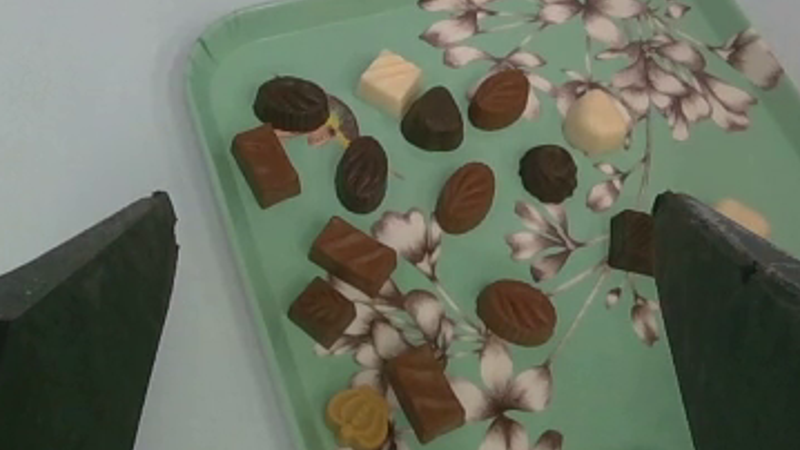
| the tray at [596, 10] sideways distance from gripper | 0.10 metres to the right. |
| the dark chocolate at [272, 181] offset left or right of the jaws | 0.06 metres to the left. |
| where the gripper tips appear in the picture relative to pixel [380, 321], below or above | Above. |
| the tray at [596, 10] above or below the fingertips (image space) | Above. |
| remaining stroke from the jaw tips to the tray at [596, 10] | 0.28 metres. |
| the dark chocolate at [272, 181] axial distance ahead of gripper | 0.14 metres. |
